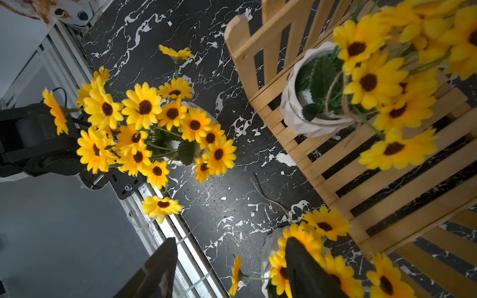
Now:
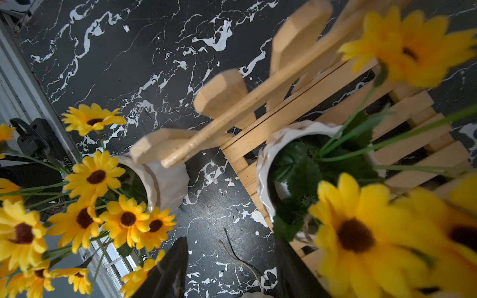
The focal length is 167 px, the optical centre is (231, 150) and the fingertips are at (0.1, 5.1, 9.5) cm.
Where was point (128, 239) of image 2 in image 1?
[196, 137]
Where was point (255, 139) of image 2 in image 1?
[277, 88]
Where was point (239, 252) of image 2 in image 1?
[268, 192]
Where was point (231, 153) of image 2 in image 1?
[258, 103]
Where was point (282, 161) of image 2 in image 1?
[304, 75]
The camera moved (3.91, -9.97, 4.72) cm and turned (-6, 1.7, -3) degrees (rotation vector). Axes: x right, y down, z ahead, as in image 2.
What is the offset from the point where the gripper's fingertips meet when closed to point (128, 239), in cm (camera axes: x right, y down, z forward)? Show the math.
Same point in image 1: (196, 137)
Lens distortion: small
Without the rotation = (196, 137) rotated by (6, -1.7, 3) degrees = (191, 117)
Disparity in y = 117 - 239 = -122 px
Pixels from centre = 117 - 150 = -33 px
Depth = (focal length · move down - pixels from centre · move ahead) / disparity = (167 · (-9.97) - (-33) · 4.72) / (-122) = (-1664.99 - (-155.76)) / (-122) = -1509.23 / (-122) = 12.4 cm
Right of the camera ≈ -7.7 cm
Down from the camera ≈ 6.1 cm
Offset = (right, down, depth) - fingertips = (-7.7, 6.1, 12.4) - (0.1, 5.1, 9.5) = (-7.8, 1.0, 2.9) cm
Would closing now pinch that exact spot? no
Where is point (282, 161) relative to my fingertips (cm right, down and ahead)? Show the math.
Same point in image 1: (304, 75)
Lens distortion: small, but non-square pixels can throw off triangulation
Estimated depth ≈ 12.8 cm
Right of the camera = (x - centre x) · depth / focal length = (282 - 231) · 12.8 / 167 = 3.9 cm
Down from the camera = (y - centre y) · depth / focal length = (161 - 150) · 12.8 / 167 = 0.8 cm
Offset = (right, down, depth) - fingertips = (3.9, 0.8, 12.8) - (0.1, 5.1, 9.5) = (3.8, -4.3, 3.3) cm
Would closing now pinch that exact spot? no
